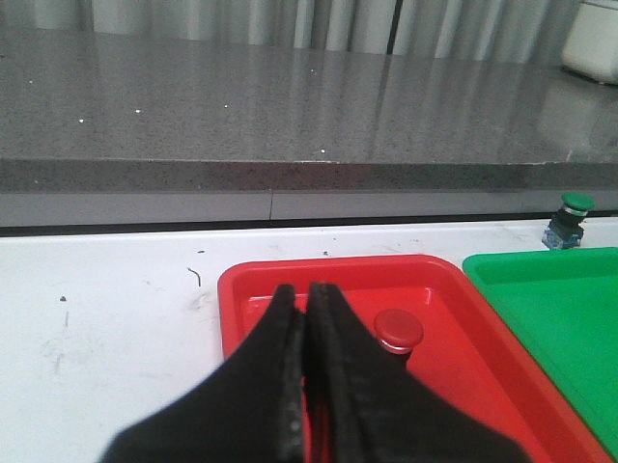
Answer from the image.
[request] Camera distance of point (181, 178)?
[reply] 54.5 cm.
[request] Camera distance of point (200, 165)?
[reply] 54.1 cm.
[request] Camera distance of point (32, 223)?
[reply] 54.3 cm.
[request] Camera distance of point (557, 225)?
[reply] 62.9 cm.
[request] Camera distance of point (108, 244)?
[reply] 54.2 cm.
